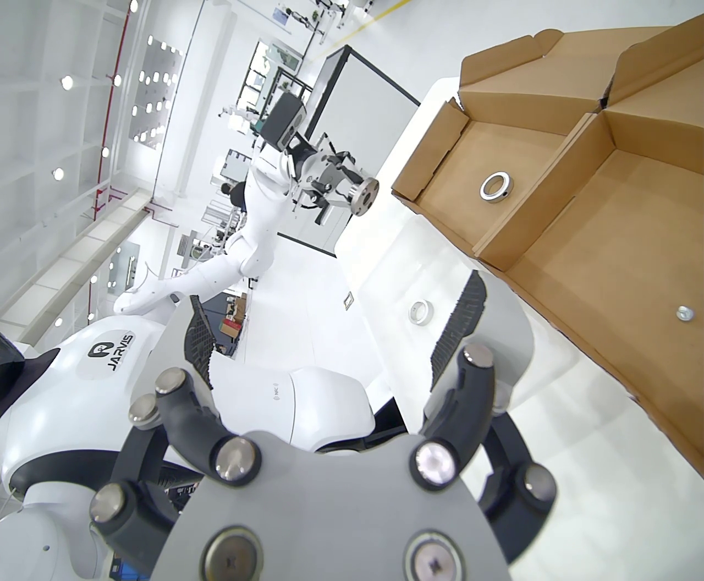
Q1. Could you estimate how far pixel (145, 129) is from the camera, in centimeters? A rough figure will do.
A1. 532 centimeters

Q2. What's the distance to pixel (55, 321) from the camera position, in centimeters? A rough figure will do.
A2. 414 centimeters

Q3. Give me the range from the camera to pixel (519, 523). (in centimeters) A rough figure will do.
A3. 5 centimeters

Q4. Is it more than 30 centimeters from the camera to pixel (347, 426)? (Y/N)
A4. Y

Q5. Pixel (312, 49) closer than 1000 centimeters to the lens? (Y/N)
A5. Y

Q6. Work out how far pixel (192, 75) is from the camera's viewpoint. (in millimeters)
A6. 4989 millimeters

